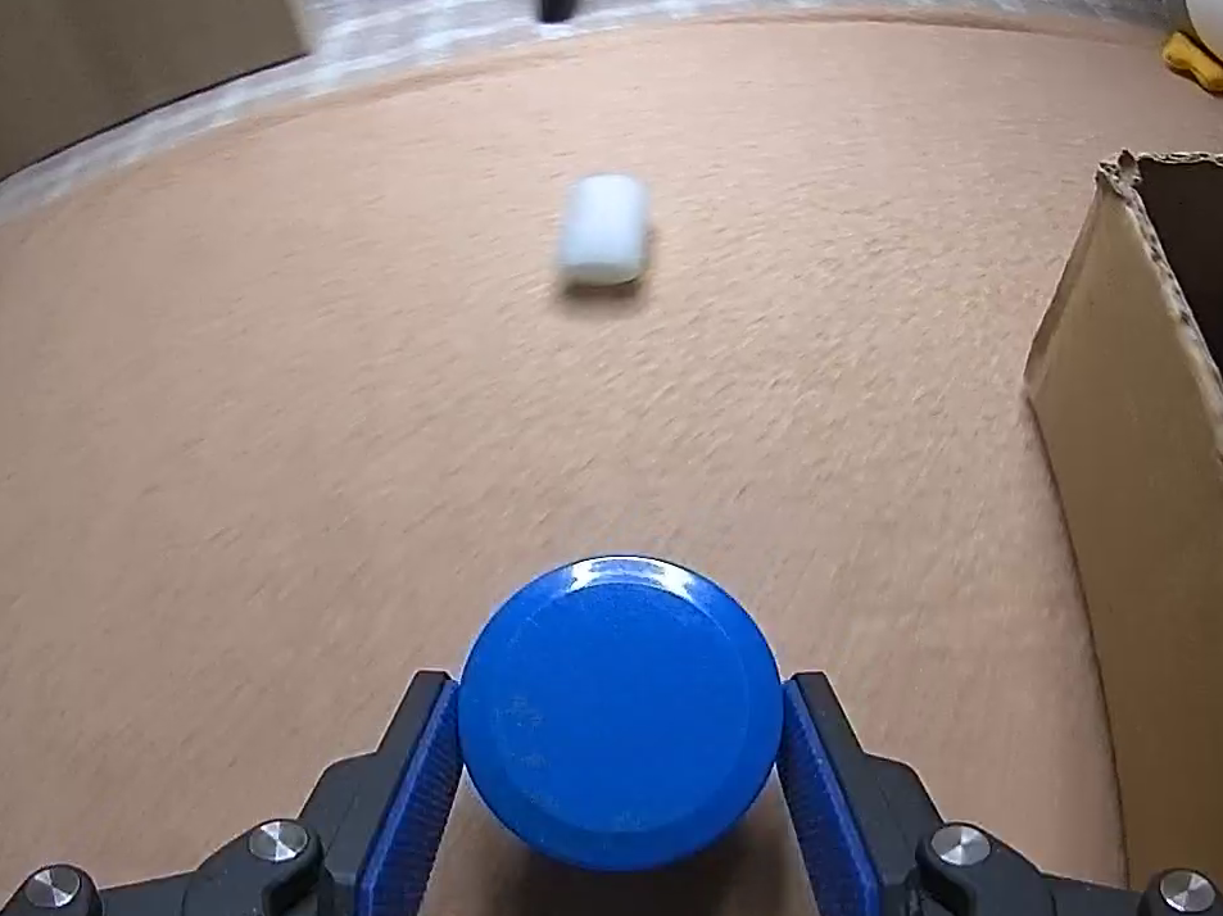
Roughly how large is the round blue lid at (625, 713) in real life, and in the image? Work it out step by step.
Actual span ≈ 4.6 cm
Edge pixels: (458, 713), (780, 713)
Apparent span = 780 − 458 = 322 px
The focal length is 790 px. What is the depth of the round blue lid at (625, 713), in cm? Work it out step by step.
Depth = focal length × actual span ÷ apparent span = 790 × 4.6 ÷ 322 = 11.3 cm
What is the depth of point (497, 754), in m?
0.106
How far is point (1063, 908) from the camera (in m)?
0.067
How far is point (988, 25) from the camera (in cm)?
24.1
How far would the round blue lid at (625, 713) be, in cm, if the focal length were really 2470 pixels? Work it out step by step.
Depth = focal length × actual span ÷ apparent span = 2470 × 4.6 ÷ 322 = 35.3 cm
